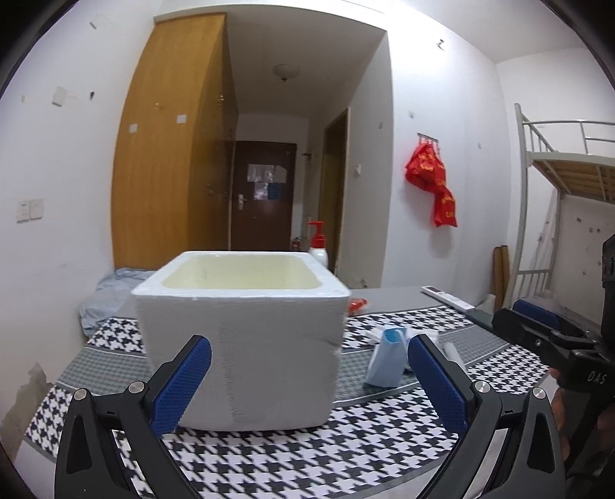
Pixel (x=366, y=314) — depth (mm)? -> 517 mm
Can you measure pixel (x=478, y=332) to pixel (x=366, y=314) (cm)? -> 27.5 cm
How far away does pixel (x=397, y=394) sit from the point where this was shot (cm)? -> 27.0 cm
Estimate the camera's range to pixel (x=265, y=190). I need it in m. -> 3.709 m
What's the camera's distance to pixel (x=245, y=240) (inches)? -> 151.3 in
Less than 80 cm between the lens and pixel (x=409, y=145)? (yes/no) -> no
